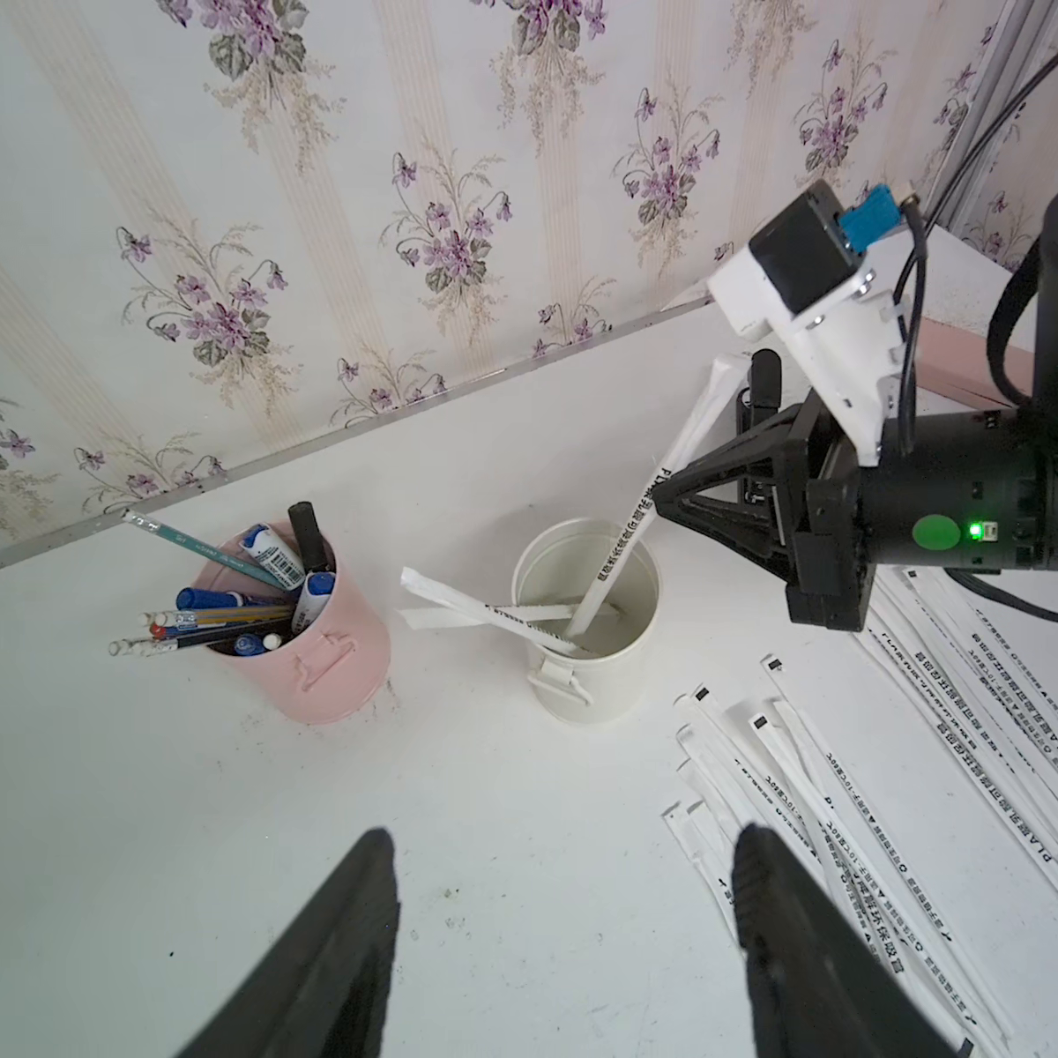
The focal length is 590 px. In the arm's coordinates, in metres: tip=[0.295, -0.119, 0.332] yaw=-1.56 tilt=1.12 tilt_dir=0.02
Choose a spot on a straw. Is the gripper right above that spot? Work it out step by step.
Straw: at (618, 559)
Where the gripper would land: (588, 962)
Offset right in the picture ≈ 0.021 m
Offset up in the picture ≈ 0.185 m
Picture right, in the arm's axes = (cos(yaw), sin(yaw)) = (cos(-1.56), sin(-1.56)) = (0.011, -1.000)
Picture up, in the arm's axes = (-sin(yaw), cos(yaw)) = (1.000, 0.011)
Move = offset right × picture right + offset up × picture up = 0.021 × (0.011, -1.000) + 0.185 × (1.000, 0.011) = (0.185, -0.019) m
New position = tip + move = (0.295, -0.119) + (0.185, -0.019) = (0.480, -0.138) m
Distance to move = √(0.185² + (-0.019)²) = 0.186 m
Lined up (within 0.02 m)? 0.186 ≥ 0.02, so no
